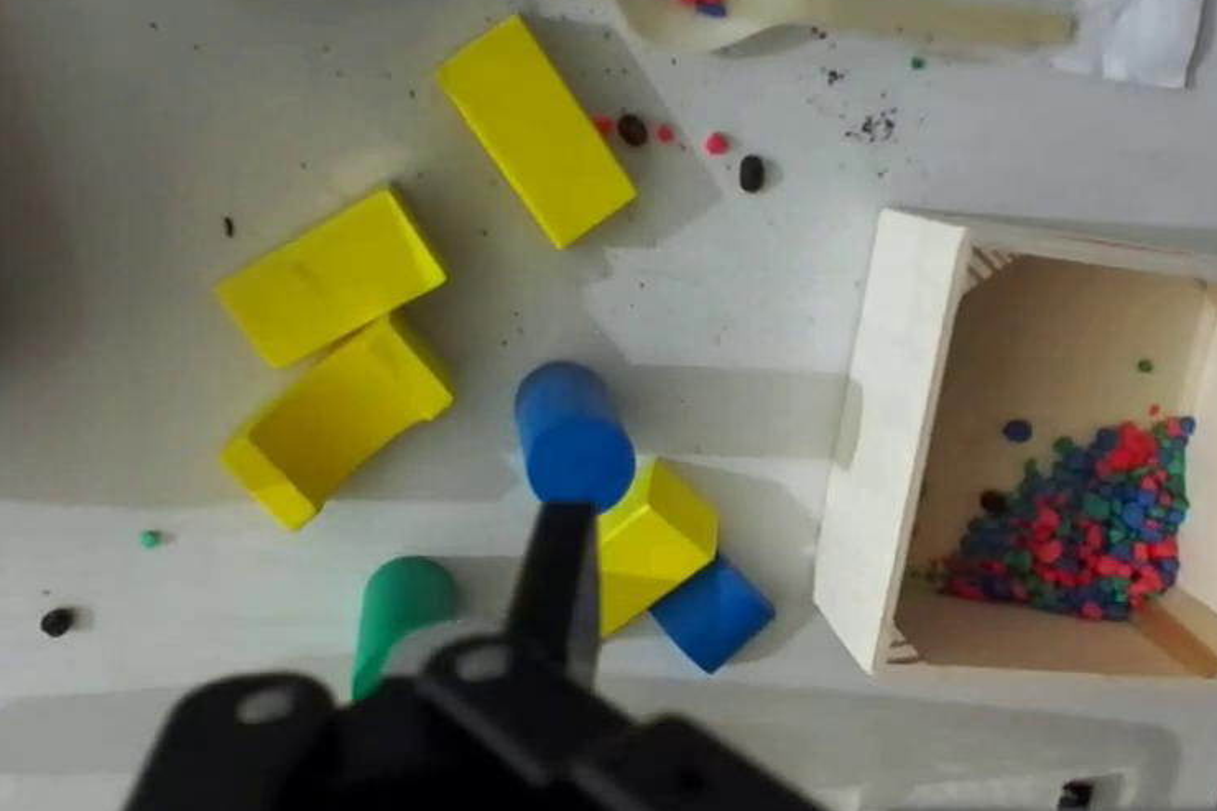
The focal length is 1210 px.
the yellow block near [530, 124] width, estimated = 3 centimeters
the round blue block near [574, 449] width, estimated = 3 centimeters
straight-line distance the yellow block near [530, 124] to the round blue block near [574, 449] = 9 centimeters
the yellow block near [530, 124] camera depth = 34 centimeters
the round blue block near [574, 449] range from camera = 32 centimeters
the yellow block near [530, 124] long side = 6 centimeters
